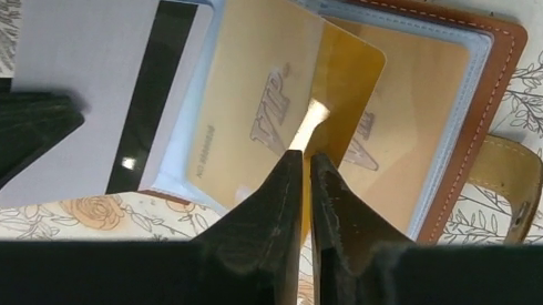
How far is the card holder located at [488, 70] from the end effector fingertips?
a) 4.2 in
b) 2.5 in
b)
